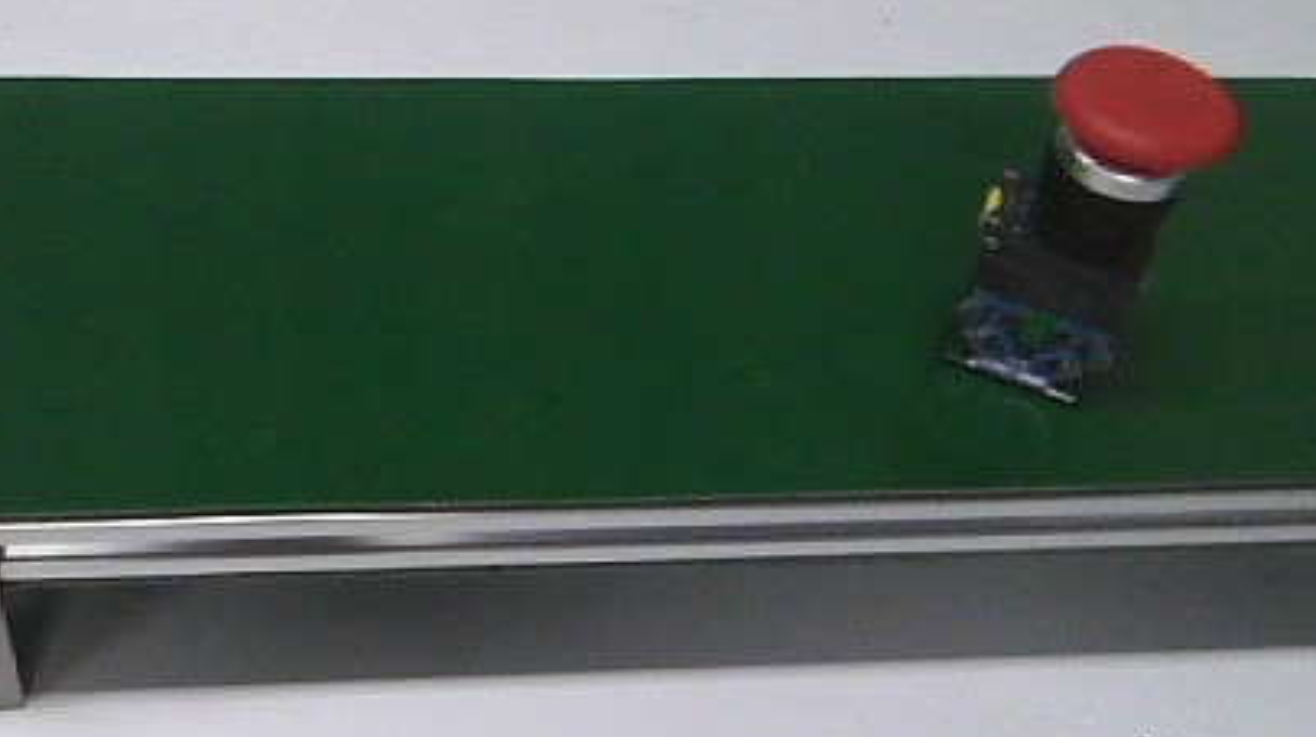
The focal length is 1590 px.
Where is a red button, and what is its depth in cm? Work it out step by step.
Pixel: (1142, 108)
Opposite edges: (1063, 71), (1226, 153)
Span in the image = sqrt((1226 - 1063)^2 + (153 - 71)^2) = 182 px
Real span ≈ 4.0 cm
Distance from the camera = focal length * real span / span in the image = 1590 * 4.0 / 182 = 34.9 cm
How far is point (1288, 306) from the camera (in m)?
0.414
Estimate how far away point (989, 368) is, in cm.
39.1
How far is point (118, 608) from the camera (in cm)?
41.6
